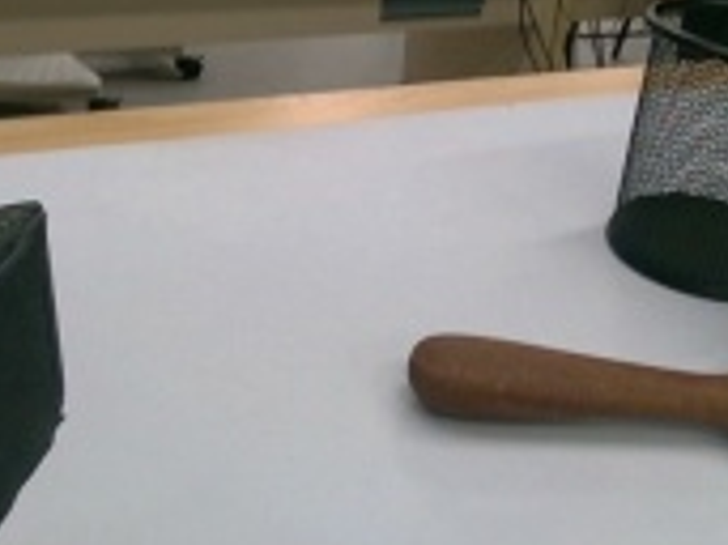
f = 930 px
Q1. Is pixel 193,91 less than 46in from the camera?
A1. no

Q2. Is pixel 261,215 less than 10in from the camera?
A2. no

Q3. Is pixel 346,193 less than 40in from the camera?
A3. yes

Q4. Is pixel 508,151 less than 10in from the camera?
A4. no

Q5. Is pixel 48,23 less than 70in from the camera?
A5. yes

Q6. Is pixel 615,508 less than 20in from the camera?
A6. yes

